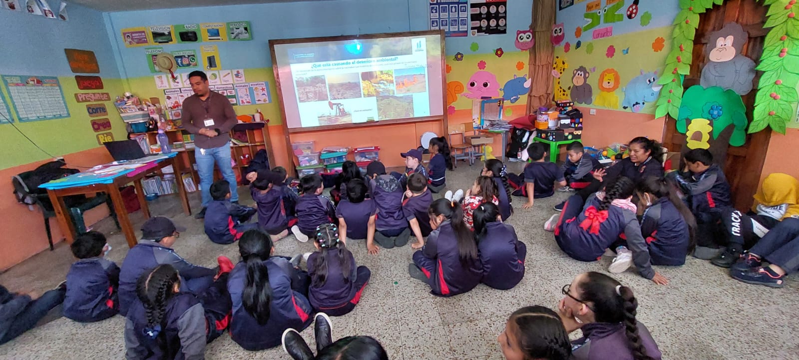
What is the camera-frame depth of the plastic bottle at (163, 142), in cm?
460.2
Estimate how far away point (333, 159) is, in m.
4.902
